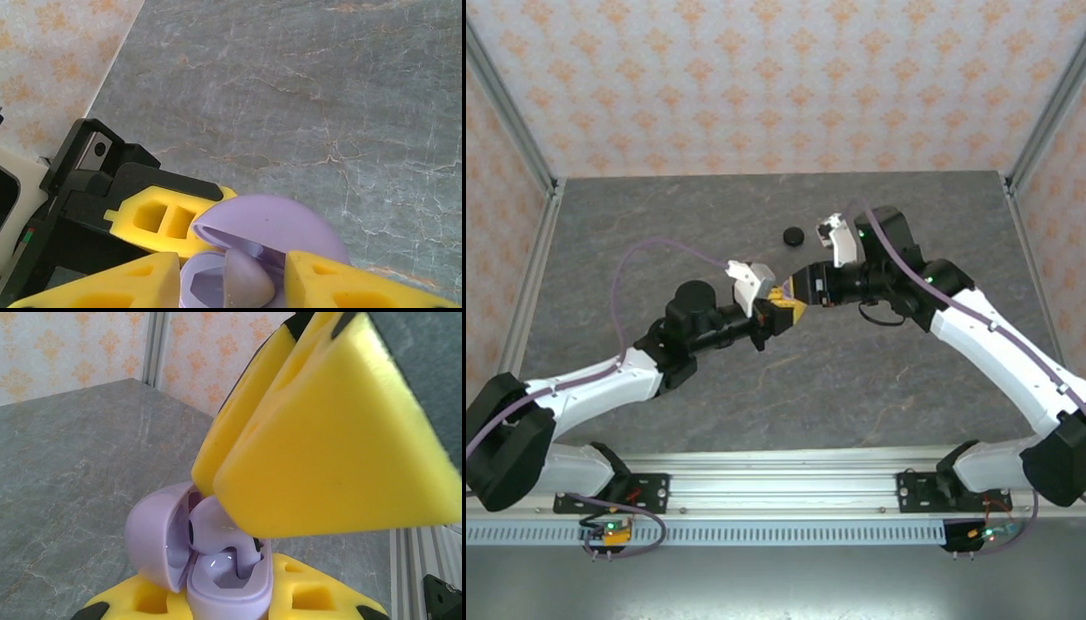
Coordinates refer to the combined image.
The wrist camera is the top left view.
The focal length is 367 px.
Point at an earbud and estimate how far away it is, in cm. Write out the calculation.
Pixel: (248, 286)
Endpoints: (222, 287), (274, 287)
Apparent size = 274 - 222 = 52 px
Real size ≈ 1.4 cm
Distance = focal length × real size / apparent size = 367 × 1.4 / 52 = 9.9 cm
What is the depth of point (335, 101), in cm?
36.6
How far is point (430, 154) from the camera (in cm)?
30.0
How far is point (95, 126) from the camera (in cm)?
15.4
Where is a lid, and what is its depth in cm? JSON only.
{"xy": [276, 224], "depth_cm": 9.5}
